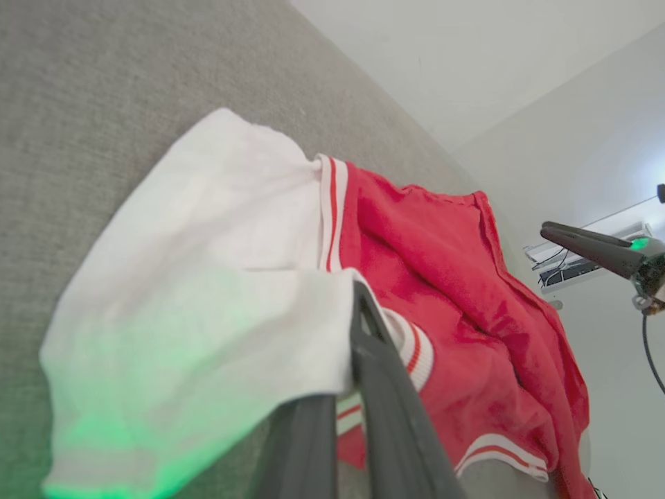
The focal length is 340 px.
The scene depth at the spot at pixel (198, 124) is 13.4 cm.
The distance between the lens and the spot at pixel (6, 30) is 10.5 cm.
In this image, the depth of the spot at pixel (466, 41) is roughly 50.0 cm.
As for the spot at pixel (190, 125) and the spot at pixel (331, 24), the farther away is the spot at pixel (331, 24).
As the crow flies, the spot at pixel (198, 124) to the spot at pixel (192, 96) is 2.1 cm.
The camera is separated from the spot at pixel (68, 19) by 12.1 cm.
Between the spot at pixel (331, 24) and the spot at pixel (6, 30), the distance is 43.0 cm.
